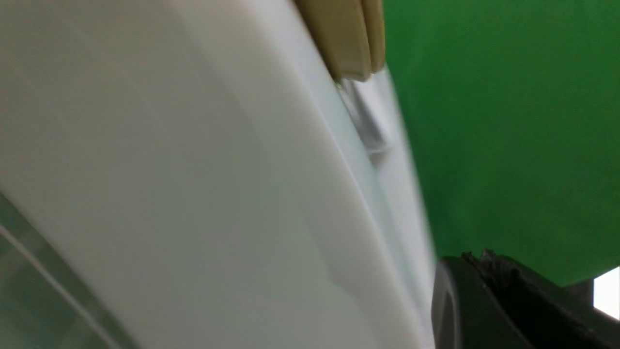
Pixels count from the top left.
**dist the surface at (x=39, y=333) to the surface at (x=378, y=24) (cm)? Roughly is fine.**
18 cm

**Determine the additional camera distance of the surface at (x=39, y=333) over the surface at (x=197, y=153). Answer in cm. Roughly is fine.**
4 cm

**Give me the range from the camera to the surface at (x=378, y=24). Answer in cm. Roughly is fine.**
16 cm

